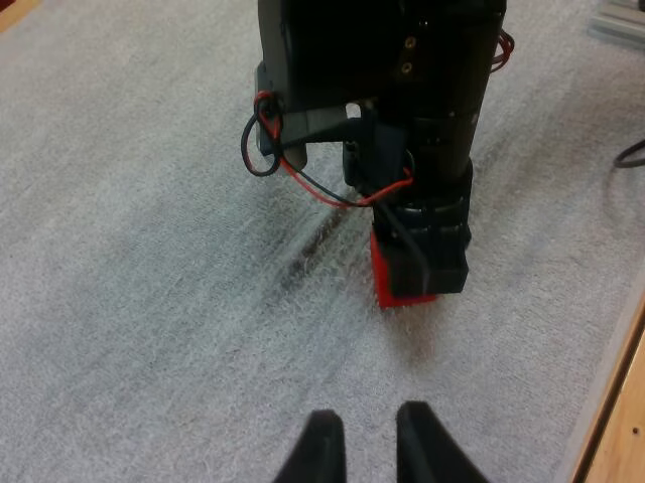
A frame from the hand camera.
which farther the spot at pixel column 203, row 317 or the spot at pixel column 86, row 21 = The spot at pixel column 86, row 21.
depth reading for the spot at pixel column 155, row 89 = 0.349 m.
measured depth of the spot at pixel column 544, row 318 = 0.269 m.
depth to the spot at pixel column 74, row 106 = 0.344 m.
